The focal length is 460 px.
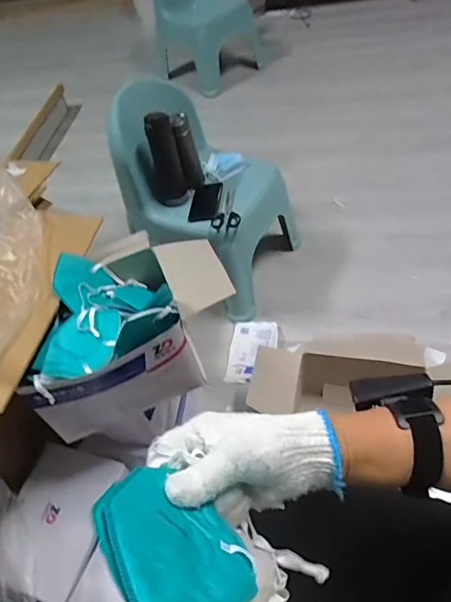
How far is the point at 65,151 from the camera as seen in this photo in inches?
86.52

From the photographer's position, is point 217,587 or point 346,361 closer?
point 217,587

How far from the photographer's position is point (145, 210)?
4.115 feet

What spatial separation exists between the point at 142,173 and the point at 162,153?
0.263 feet

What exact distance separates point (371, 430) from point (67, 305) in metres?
0.55

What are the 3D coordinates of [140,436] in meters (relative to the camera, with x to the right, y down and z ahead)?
(-0.178, 0.286, 0.956)

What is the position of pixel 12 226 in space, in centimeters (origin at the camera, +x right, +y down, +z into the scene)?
(-39.5, -13.8, 85.1)

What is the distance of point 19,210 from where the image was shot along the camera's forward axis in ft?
2.86

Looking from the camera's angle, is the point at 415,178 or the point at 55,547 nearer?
the point at 55,547

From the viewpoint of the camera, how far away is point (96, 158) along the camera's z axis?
220.1 centimetres

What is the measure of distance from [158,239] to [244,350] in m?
0.40

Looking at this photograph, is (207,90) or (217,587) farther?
(207,90)

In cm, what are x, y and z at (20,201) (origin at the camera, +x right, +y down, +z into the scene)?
(-39.6, -19.1, 88.4)

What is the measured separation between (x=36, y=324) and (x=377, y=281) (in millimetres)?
1019

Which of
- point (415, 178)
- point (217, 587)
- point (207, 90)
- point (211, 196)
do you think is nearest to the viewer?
point (217, 587)

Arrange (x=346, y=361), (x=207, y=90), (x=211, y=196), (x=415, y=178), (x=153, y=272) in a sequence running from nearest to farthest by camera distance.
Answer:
(x=153, y=272), (x=346, y=361), (x=211, y=196), (x=415, y=178), (x=207, y=90)

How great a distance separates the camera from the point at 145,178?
123.2 centimetres

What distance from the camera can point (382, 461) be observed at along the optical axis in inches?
13.83

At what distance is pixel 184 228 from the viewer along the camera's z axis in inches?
47.72

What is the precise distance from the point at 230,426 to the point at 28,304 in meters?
0.49

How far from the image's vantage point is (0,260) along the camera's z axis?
0.80m

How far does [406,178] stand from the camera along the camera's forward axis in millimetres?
1730

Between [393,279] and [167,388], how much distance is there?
852 millimetres
